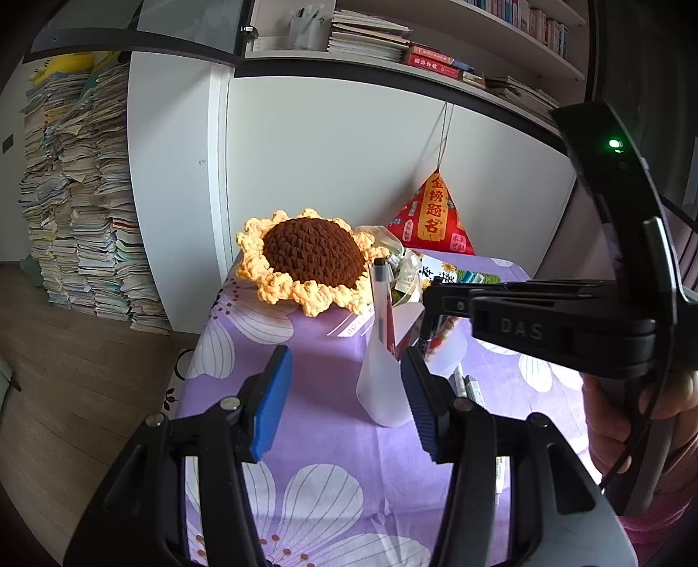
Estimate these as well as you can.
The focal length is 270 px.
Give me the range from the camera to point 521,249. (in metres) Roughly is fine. 0.79
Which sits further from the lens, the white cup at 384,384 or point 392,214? point 392,214
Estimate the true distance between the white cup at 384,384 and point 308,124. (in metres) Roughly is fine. 0.55
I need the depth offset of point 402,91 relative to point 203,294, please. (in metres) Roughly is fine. -0.21
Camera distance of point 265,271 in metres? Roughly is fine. 0.30
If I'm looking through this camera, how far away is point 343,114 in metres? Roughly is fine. 0.51
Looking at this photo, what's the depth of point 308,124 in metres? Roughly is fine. 0.51
